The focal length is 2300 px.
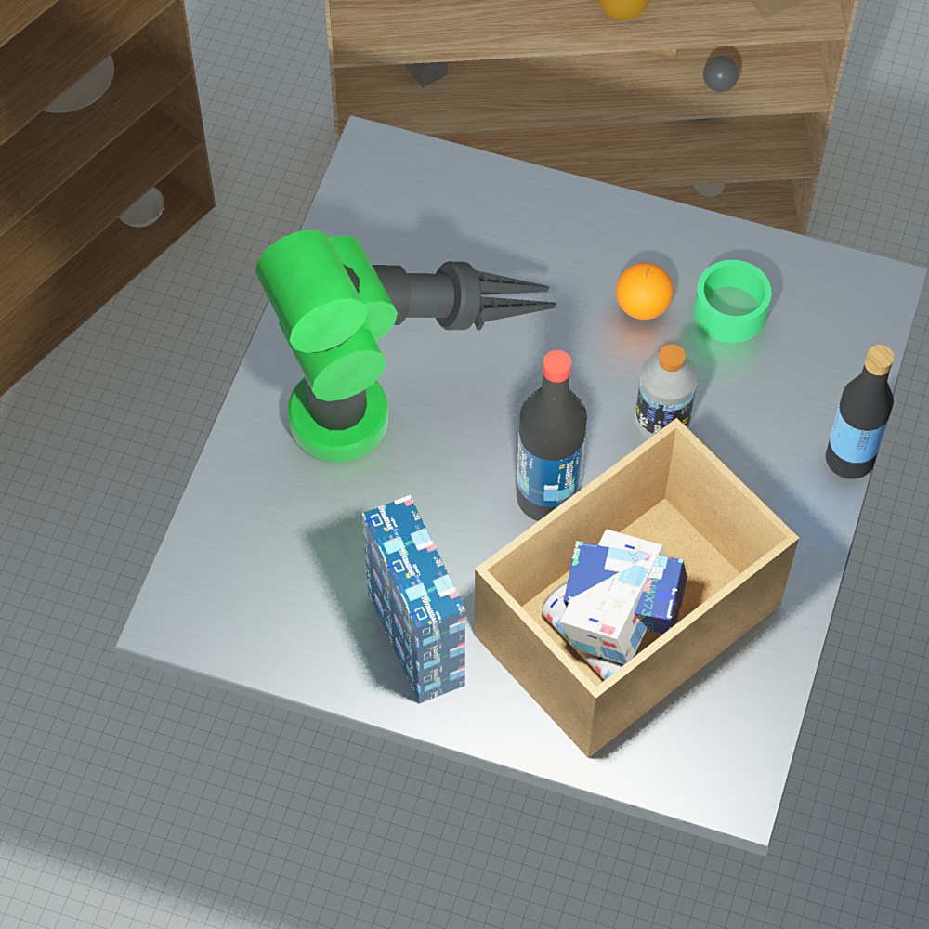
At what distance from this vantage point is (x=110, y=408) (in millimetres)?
3743

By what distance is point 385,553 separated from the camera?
2.500 meters

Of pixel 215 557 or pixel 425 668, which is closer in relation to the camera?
pixel 425 668

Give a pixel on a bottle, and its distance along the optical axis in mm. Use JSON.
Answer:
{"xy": [862, 417], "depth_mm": 2657}

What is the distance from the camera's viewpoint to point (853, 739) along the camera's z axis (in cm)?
346.1

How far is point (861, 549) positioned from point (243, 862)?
1.077 meters

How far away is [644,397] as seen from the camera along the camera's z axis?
274.2 cm

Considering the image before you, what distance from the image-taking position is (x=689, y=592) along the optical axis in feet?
8.859

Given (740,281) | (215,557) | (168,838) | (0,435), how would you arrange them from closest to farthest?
(215,557) → (740,281) → (168,838) → (0,435)

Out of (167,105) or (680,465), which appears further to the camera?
(167,105)

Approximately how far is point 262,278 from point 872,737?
1.383m

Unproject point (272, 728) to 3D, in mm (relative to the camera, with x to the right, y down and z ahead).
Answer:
(-289, 398, 3468)

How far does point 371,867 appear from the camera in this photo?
132.33 inches

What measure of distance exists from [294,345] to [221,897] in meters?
1.117

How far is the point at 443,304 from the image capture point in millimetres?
2694

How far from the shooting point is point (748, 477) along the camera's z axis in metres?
2.780

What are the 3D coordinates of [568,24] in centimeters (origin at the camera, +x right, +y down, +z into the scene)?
(15.6, -66.1, 346.3)

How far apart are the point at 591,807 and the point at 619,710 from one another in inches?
35.14
